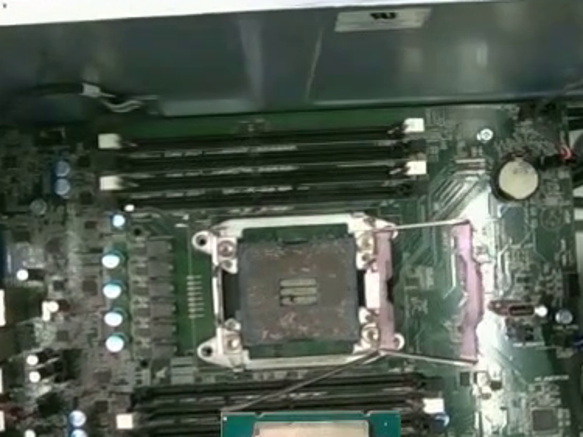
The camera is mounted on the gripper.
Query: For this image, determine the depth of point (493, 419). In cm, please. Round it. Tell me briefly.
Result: 31 cm, roughly.
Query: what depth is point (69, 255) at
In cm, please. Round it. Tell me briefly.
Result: Point (69, 255) sits about 31 cm away.
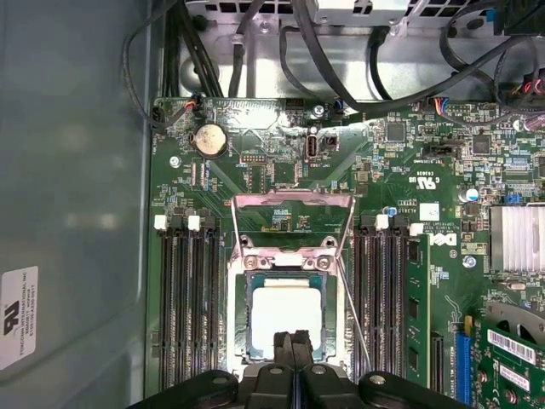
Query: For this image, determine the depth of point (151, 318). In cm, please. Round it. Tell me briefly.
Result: 22 cm, roughly.
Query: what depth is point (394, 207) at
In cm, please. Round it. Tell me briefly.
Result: Point (394, 207) sits about 22 cm away.
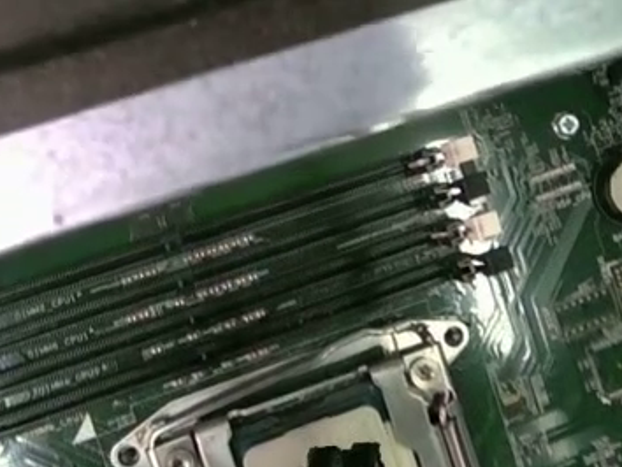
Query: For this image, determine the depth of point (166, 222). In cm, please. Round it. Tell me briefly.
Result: 19 cm, roughly.
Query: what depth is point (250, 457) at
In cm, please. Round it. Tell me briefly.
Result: Point (250, 457) sits about 18 cm away.
